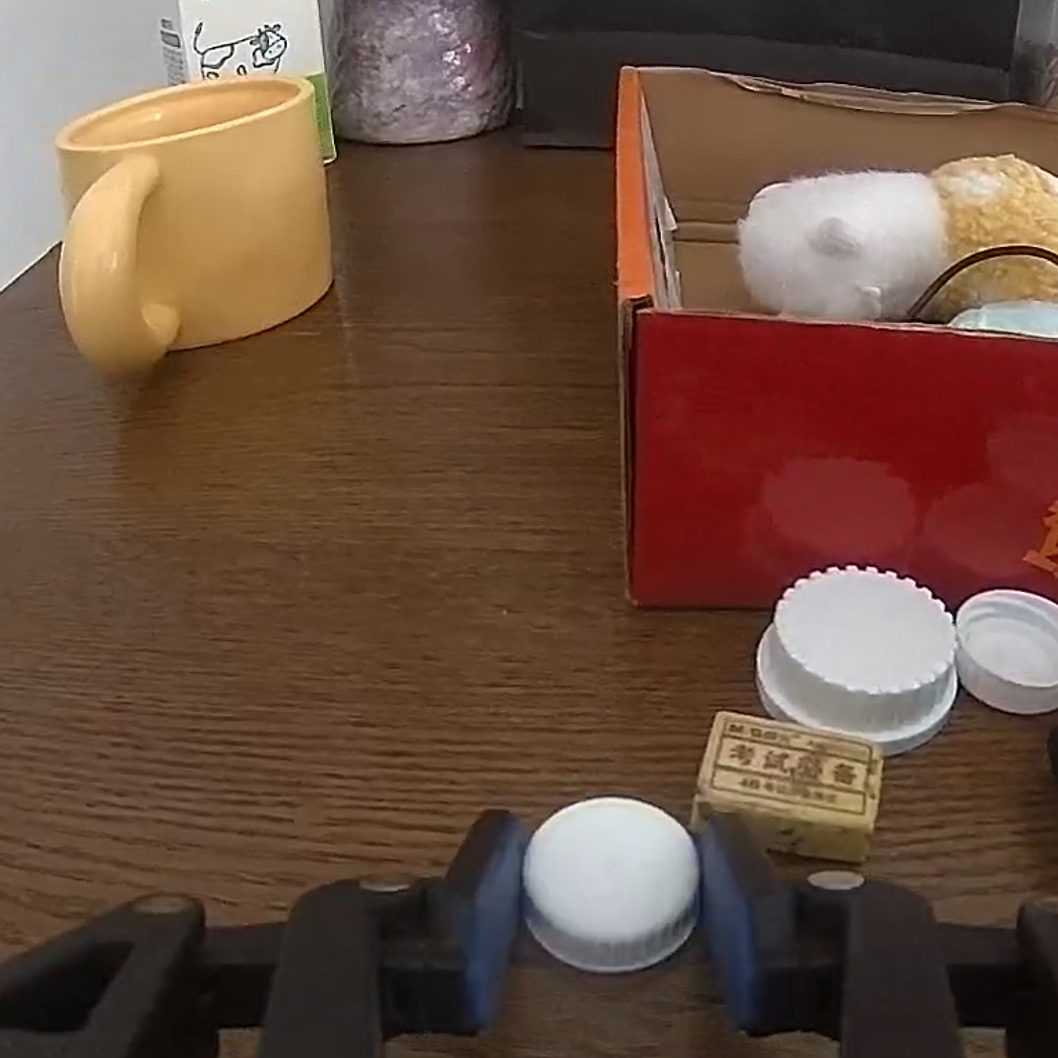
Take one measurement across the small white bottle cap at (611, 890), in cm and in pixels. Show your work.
Real size ≈ 2.6 cm
Opposite edges: (611, 797), (611, 974)
Size in the image = 974 - 797 = 177 px
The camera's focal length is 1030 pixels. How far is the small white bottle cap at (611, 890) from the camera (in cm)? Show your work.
Distance = focal length × real size / size in the image = 1030 × 2.6 / 177 = 15.1 cm
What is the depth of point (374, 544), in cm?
24.3
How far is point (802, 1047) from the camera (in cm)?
14.6
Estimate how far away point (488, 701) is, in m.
0.20
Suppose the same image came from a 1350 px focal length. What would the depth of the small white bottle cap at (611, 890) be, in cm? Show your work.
Distance = focal length × real size / size in the image = 1350 × 2.6 / 177 = 19.8 cm
